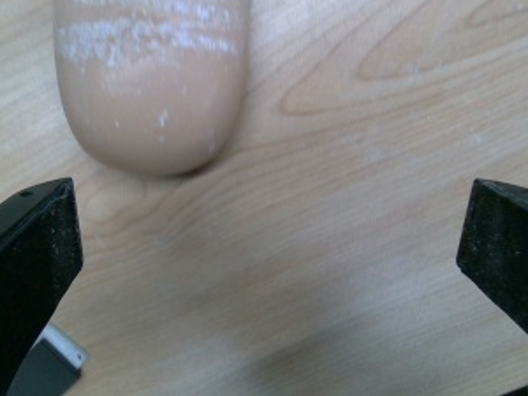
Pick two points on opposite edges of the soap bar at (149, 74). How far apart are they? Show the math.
Physical span ≈ 5.5 cm
Endpoints: (57, 74), (247, 74)
Apparent span = 247 - 57 = 190 px
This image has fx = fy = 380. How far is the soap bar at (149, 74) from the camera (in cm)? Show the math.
Distance from the camera = focal length · physical span / apparent span = 380 · 5.5 / 190 = 11.0 cm
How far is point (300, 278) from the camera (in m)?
0.136
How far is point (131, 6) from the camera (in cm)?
10.1
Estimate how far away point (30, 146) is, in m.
0.135
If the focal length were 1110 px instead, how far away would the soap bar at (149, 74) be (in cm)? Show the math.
Distance from the camera = focal length · physical span / apparent span = 1110 · 5.5 / 190 = 32.1 cm
